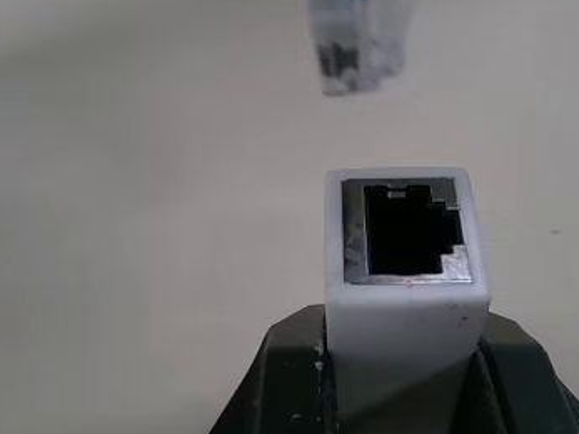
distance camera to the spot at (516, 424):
0.06 metres
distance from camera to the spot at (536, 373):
0.07 metres
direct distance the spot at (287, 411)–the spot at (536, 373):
0.03 metres
